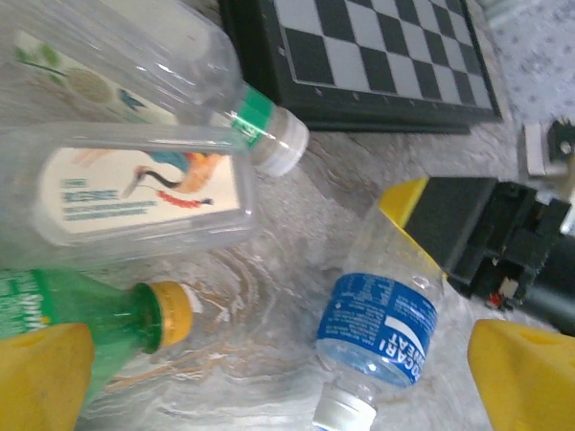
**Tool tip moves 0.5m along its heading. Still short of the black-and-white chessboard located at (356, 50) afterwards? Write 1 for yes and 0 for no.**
0

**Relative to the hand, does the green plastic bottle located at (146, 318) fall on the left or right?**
left

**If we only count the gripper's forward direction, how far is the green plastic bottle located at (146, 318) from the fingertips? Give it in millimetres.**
56

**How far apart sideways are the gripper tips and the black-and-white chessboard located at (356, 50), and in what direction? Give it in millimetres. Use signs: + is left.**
-62

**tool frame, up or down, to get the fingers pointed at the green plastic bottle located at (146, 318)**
down

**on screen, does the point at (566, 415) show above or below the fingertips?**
below

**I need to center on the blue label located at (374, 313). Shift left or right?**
right

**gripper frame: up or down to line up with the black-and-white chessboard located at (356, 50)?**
up

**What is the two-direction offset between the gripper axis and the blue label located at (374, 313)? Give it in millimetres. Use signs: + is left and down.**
(-54, 76)

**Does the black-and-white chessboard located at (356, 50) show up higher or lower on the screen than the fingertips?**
higher

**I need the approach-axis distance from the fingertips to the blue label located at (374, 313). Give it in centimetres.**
9.5

